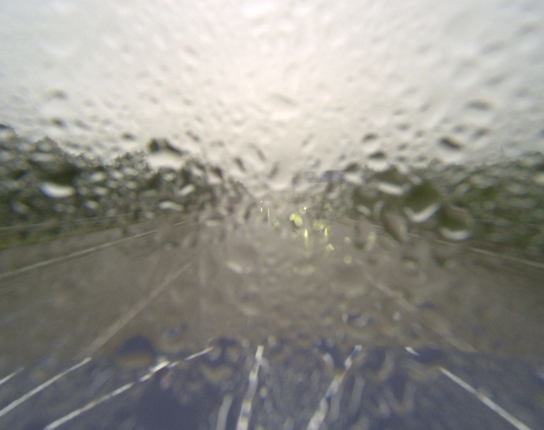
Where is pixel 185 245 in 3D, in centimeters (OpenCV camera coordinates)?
(-332, 112, 1083)

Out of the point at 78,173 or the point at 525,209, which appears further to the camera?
the point at 78,173

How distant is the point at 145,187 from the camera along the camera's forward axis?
32.7 metres

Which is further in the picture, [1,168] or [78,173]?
[78,173]

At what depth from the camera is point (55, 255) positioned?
9.35 metres

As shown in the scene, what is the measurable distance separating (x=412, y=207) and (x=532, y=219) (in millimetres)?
5947

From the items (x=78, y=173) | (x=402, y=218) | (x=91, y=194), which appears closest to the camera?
(x=402, y=218)

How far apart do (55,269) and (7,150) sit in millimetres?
43985

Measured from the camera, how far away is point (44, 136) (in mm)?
58974

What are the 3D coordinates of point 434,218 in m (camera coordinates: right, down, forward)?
(6.35, 0.12, 11.67)

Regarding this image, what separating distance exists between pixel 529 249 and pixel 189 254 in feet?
29.7

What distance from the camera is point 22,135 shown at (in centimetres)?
4456

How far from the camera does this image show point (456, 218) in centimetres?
1037

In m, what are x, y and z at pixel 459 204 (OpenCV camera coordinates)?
(7.55, -0.45, 11.97)

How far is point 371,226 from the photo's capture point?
50.0 ft

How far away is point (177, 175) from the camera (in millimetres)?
54012

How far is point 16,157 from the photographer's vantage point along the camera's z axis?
3791 cm

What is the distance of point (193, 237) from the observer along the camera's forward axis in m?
12.8

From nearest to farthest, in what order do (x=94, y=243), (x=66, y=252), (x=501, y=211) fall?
(x=501, y=211), (x=66, y=252), (x=94, y=243)

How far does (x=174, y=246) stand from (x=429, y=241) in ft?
29.1

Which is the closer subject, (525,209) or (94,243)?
(525,209)

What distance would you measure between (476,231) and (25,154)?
171 ft

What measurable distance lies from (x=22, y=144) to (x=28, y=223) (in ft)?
40.0
